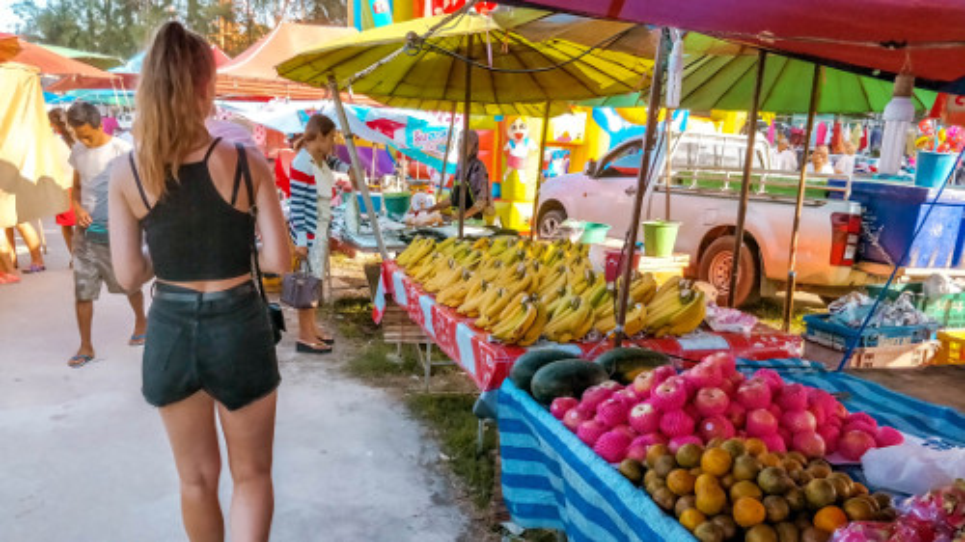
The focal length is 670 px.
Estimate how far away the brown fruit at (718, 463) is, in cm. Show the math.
Opposite edges: (700, 462), (732, 462)
True span ≈ 9.9 cm
Apparent span = 732 − 700 = 32 px
Depth = focal length × true span ÷ apparent span = 670 × 9.9 ÷ 32 = 207.3 cm
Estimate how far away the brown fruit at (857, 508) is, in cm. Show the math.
Opposite edges: (843, 509), (874, 509)
True span ≈ 8.7 cm
Apparent span = 874 − 843 = 31 px
Depth = focal length × true span ÷ apparent span = 670 × 8.7 ÷ 31 = 188.0 cm
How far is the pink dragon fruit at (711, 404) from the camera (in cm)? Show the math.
Opposite edges: (693, 401), (730, 401)
True span ≈ 13.3 cm
Apparent span = 730 − 693 = 37 px
Depth = focal length × true span ÷ apparent span = 670 × 13.3 ÷ 37 = 240.8 cm
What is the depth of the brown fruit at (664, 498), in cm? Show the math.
Opposite edges: (654, 488), (673, 508)
True span ≈ 8.4 cm
Apparent span = √((673 − 654)² + (508 − 488)²) = 28 px
Depth = focal length × true span ÷ apparent span = 670 × 8.4 ÷ 28 = 201.0 cm
